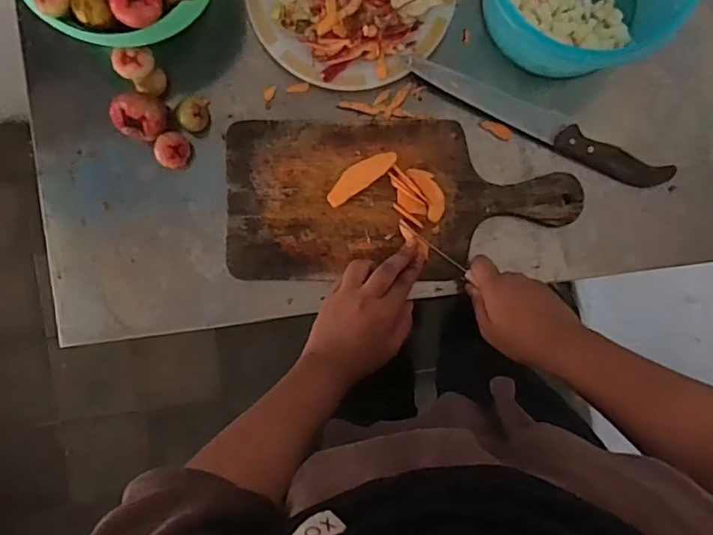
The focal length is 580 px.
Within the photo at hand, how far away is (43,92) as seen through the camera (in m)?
0.625

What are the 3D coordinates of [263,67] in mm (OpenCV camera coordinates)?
(-100, -215, 623)

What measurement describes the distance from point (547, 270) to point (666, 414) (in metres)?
0.246

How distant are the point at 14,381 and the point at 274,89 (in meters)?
1.208

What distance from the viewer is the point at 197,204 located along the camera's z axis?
24.90 inches

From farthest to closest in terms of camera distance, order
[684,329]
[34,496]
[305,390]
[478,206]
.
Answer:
[34,496] → [684,329] → [478,206] → [305,390]

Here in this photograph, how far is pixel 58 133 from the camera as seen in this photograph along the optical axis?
2.069 feet

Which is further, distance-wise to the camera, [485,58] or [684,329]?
[684,329]

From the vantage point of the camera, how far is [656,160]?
614 mm

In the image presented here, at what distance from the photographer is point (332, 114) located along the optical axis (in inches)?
24.78

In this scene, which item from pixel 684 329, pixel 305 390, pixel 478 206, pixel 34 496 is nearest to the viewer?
pixel 305 390

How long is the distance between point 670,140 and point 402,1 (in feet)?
1.050

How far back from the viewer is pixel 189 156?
63.1 cm

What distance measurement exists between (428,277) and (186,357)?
949 mm

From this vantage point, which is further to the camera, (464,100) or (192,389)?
(192,389)

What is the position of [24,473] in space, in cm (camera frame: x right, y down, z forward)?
(-81.3, 50.3, 141.9)

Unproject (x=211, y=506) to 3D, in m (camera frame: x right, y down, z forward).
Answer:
(-0.088, 0.145, 0.352)

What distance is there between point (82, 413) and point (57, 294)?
0.940 metres

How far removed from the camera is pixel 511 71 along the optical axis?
0.629 metres

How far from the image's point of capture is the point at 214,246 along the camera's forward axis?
24.88 inches

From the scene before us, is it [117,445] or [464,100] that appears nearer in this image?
[464,100]

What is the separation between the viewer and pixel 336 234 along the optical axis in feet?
2.027

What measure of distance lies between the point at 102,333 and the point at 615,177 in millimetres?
575
